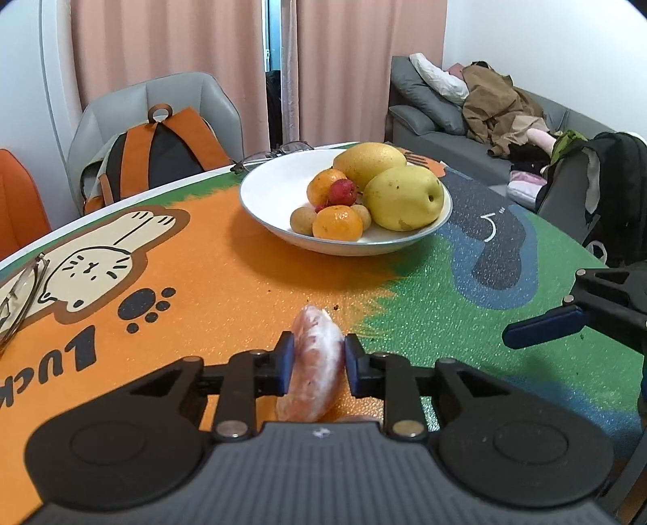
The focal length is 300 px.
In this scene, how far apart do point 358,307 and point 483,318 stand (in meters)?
0.097

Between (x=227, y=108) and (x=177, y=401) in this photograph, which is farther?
(x=227, y=108)

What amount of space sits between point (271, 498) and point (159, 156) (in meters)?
0.674

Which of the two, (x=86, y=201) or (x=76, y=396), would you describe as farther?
(x=86, y=201)

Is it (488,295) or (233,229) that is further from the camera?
(233,229)

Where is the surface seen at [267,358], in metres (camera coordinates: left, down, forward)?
(0.021, 0.035, 0.113)

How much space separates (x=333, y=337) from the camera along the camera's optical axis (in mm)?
152

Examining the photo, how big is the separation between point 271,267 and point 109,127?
2.224 feet

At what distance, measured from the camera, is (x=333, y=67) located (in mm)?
1415

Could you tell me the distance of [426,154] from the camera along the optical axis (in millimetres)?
1727

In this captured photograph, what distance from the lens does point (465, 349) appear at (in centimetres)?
18.2

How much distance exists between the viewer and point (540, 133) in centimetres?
117.7

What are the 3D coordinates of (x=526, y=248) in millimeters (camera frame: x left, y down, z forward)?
(-224, -23, 270)

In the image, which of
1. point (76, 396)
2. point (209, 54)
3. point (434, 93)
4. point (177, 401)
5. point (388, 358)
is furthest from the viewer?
point (434, 93)

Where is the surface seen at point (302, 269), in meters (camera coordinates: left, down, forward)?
(0.014, 0.000, 0.243)

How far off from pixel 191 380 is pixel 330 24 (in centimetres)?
178.7

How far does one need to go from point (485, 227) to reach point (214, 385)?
0.314 m

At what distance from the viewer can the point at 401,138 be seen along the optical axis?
1.860 metres

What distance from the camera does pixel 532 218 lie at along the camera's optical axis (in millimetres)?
323

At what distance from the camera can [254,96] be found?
1.290m

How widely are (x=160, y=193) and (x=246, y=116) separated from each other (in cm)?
120.5

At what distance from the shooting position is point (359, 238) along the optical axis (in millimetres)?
260

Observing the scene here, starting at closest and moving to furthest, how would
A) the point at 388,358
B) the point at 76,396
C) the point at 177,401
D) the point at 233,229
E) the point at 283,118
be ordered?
the point at 177,401 → the point at 388,358 → the point at 76,396 → the point at 233,229 → the point at 283,118
